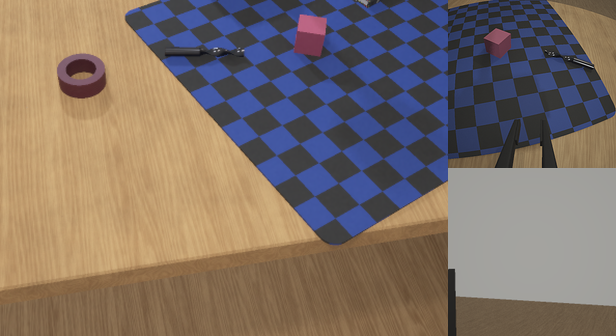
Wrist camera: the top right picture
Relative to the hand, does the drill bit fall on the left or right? Right.
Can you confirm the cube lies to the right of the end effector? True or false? False.
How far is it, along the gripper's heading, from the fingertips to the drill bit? 12.1 cm.
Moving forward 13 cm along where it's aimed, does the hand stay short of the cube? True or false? False.
